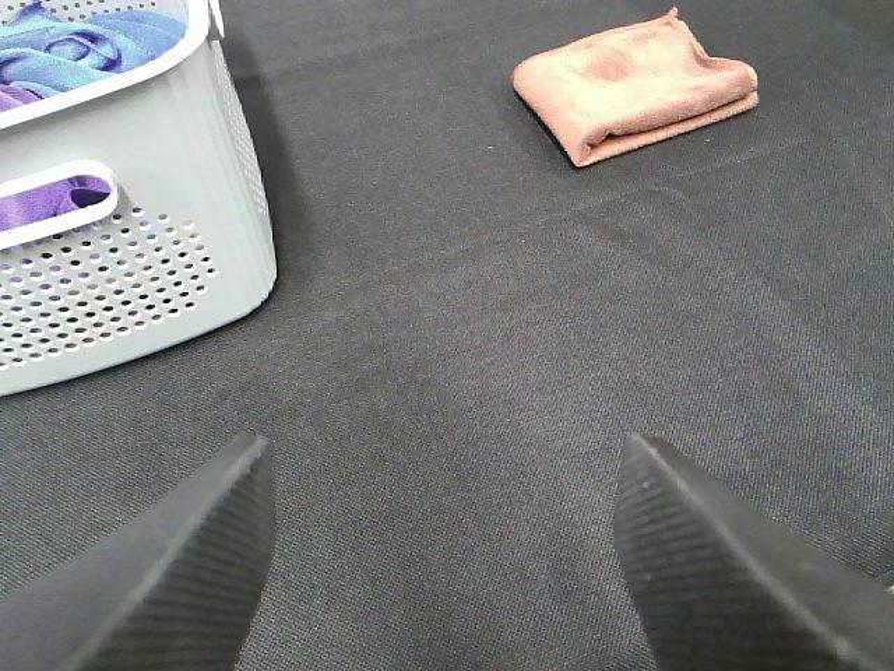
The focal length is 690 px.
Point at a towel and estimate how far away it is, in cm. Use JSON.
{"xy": [622, 90], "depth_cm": 57.6}
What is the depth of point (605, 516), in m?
0.36
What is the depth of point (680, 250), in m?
0.48
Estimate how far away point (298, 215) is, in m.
0.53
